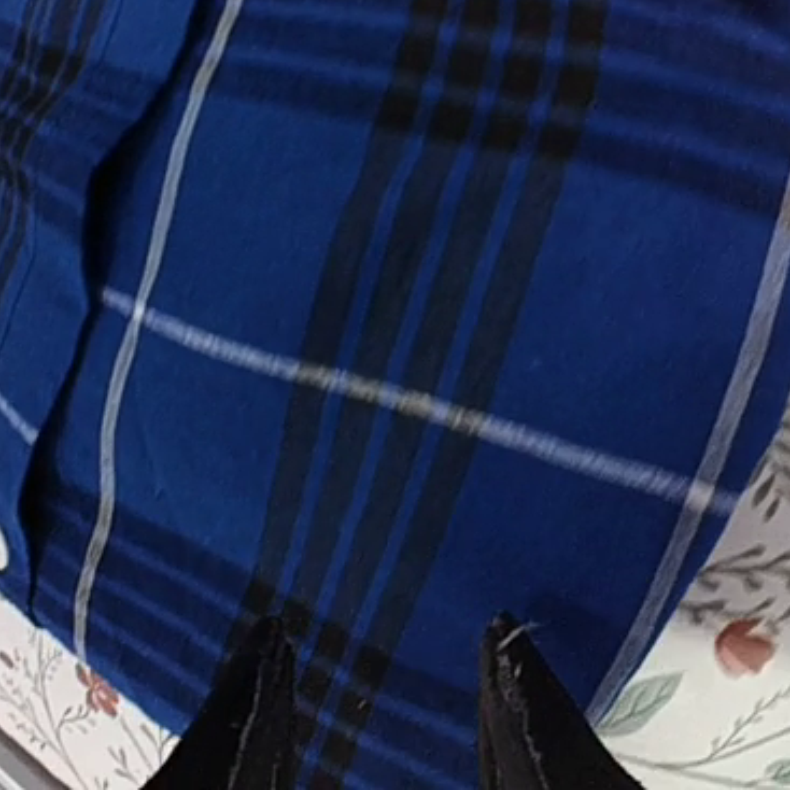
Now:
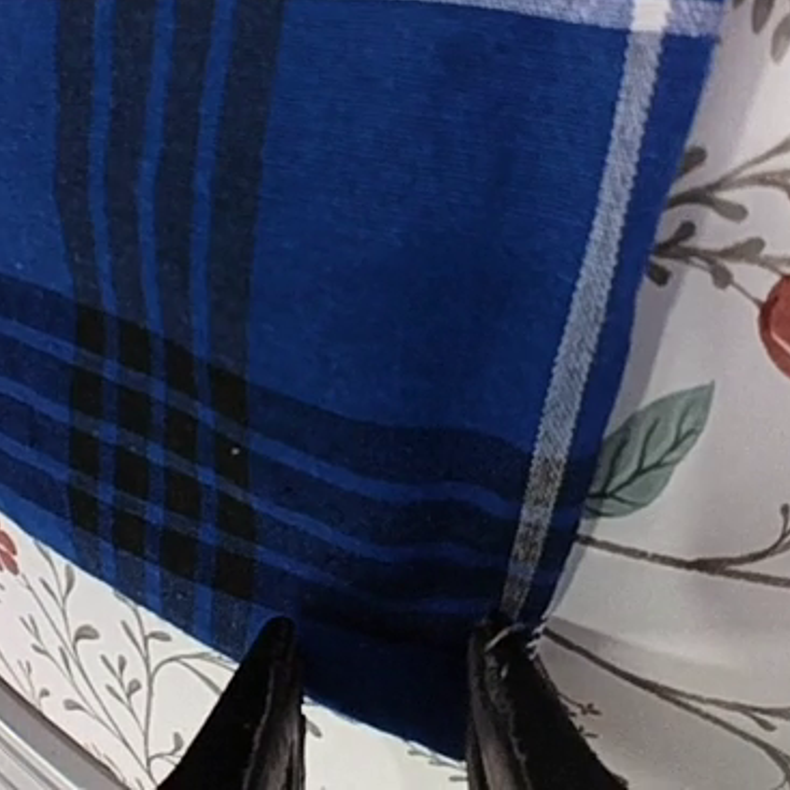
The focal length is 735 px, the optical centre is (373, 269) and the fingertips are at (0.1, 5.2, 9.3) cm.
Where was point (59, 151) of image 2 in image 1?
[276, 480]
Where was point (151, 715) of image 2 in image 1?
out of view
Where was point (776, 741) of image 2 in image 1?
out of view
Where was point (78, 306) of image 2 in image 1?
[253, 579]
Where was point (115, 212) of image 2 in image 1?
[316, 531]
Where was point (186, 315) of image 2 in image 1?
[355, 609]
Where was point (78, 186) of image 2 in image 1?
[289, 508]
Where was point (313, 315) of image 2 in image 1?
[454, 630]
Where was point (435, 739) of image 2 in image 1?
out of view
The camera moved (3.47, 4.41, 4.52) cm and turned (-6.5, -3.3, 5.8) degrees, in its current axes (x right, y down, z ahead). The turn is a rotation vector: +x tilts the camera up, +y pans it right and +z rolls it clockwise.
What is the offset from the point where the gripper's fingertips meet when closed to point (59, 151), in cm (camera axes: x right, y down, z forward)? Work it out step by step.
Same point in image 1: (276, 480)
Lens distortion: significant, but it mostly cancels in the depth
With the camera's turn undone = (276, 480) rotated by (6.5, 3.3, -5.8) degrees = (338, 398)
Disparity in x = 338 - 59 = 279 px
Pixels from centre = 338 - 373 = -35 px
Depth = (focal length * move right - pixels from centre * move ahead) / disparity = (735 * 3.47 - (-35) * 4.52) / 279 = (2550.45 - (-158.2)) / 279 = 2708.65 / 279 = 9.7 cm
Right of the camera ~ -4.5 cm
Down from the camera ~ -1.7 cm
From the fingertips = (right, down, depth) - fingertips = (-4.5, -1.7, 9.7) - (0.1, 5.2, 9.3) = (-4.6, -6.9, 0.4) cm
Is that point where the fingertips would close? no
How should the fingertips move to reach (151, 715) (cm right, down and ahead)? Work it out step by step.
Same point in image 1: out of view, so can't triangulate
Depth by eye ~ 13.9 cm
Right of the camera ~ -5.0 cm
Down from the camera ~ 10.0 cm
From the fingertips = (right, down, depth) - fingertips = (-5.0, 10.0, 13.9) - (0.1, 5.2, 9.3) = (-5.1, 4.8, 4.6) cm
Is that point where the fingertips would close? no
